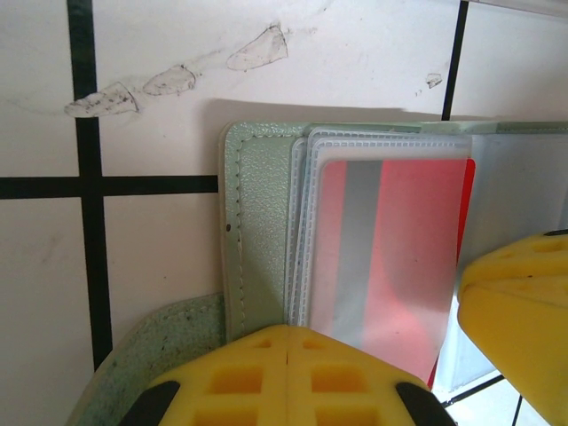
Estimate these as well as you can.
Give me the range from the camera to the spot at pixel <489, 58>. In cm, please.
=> 11.3 cm.
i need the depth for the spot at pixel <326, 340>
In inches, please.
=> 3.2 in.
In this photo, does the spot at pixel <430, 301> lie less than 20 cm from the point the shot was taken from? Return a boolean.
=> True
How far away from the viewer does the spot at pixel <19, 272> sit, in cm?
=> 6.5 cm.
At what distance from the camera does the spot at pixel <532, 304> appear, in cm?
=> 8.6 cm.
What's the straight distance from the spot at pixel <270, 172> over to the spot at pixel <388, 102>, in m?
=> 0.043 m.
